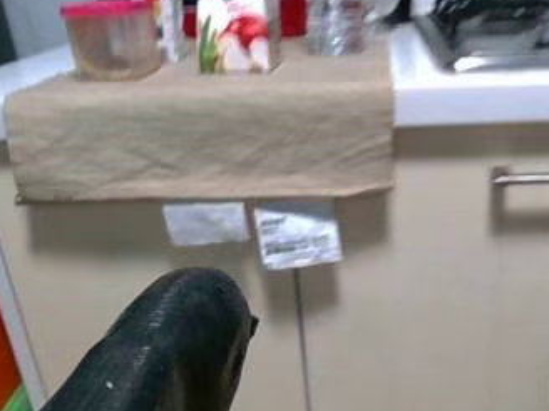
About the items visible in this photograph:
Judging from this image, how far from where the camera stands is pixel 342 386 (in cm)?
67.4

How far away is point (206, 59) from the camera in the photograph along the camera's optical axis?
63.8 centimetres

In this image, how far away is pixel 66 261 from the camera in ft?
2.171

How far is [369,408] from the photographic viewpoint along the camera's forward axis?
0.680 meters

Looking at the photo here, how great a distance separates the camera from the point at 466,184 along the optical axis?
58.0cm

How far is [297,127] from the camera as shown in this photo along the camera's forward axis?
0.563 m

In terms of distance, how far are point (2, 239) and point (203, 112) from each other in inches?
9.38

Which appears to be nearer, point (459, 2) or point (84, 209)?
point (84, 209)

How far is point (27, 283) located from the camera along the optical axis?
26.60 inches

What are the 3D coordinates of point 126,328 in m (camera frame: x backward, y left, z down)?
(-0.080, 0.017, 0.014)

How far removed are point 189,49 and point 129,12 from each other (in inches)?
5.85

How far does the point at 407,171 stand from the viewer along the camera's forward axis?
0.584 metres

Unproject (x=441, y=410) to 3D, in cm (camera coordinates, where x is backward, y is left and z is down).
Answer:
(-66.8, -17.1, 21.2)

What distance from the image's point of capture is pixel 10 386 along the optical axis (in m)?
0.746

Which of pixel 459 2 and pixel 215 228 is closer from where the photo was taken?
pixel 215 228

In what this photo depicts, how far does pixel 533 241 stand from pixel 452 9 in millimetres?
335

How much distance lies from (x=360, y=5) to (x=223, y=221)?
0.276m

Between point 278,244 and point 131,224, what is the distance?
14.2 cm

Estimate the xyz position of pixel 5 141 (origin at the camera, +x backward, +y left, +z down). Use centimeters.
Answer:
(-62.6, 22.9, -5.4)
